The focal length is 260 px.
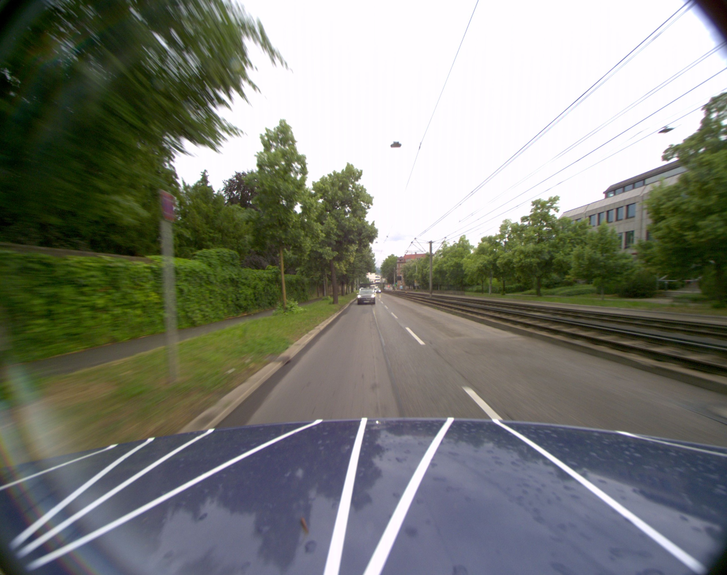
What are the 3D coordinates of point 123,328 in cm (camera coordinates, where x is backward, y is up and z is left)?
(-761, -112, 720)

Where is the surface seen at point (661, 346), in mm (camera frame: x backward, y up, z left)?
(-6134, -1344, -7119)

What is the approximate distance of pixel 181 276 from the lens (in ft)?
33.2

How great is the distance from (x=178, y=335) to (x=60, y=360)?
329cm

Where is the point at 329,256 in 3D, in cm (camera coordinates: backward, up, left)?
(-1712, 226, 239)

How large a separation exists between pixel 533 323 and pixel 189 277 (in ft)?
47.7

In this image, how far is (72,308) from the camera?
6.40m

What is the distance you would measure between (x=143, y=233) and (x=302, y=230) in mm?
9430

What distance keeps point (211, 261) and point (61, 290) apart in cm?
588

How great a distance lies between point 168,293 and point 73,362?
13.2 feet

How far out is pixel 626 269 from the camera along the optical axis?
21543mm

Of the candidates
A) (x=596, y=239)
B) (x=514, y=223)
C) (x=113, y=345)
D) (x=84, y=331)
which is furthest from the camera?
(x=514, y=223)

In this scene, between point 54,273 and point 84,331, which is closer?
point 54,273

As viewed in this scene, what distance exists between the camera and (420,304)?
22551 millimetres

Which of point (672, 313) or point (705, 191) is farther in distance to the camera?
point (672, 313)

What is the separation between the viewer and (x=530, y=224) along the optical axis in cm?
3114

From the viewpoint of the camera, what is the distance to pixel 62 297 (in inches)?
240

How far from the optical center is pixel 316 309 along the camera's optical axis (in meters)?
16.0

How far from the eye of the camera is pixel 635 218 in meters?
30.2

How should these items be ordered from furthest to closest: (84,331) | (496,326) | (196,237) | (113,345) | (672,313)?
(196,237) → (672,313) → (496,326) → (113,345) → (84,331)

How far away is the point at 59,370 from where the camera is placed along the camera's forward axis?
17.5 ft

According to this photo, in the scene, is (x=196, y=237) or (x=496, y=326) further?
(x=196, y=237)

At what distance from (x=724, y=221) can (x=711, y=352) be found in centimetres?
1335
